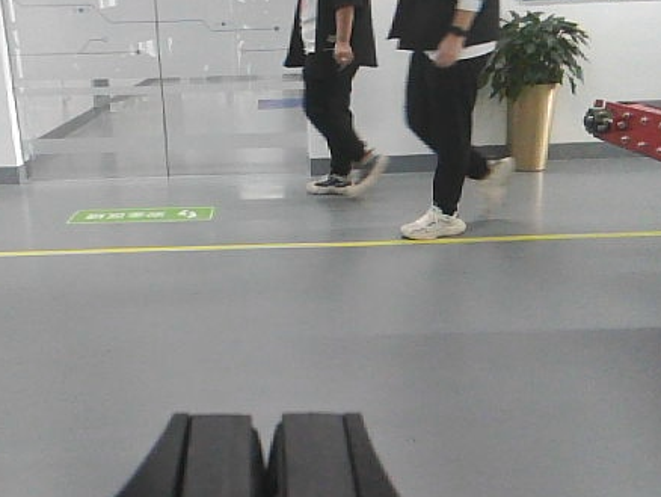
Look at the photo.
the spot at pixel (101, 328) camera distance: 7.9 feet.
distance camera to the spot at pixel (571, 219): 12.0 feet.
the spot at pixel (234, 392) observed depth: 6.7 feet.
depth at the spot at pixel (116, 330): 7.9 feet.
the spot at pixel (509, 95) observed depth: 15.0 feet.
